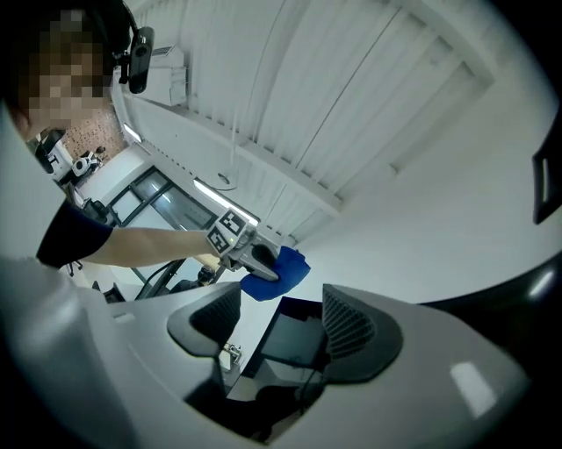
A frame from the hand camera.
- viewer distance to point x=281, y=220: 2.33 m
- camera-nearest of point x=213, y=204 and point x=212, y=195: point x=212, y=195
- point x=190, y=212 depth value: 2.77 m
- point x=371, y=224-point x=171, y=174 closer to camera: point x=371, y=224
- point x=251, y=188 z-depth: 2.04 m
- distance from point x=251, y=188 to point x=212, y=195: 0.61 m
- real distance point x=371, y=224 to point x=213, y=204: 2.94 m
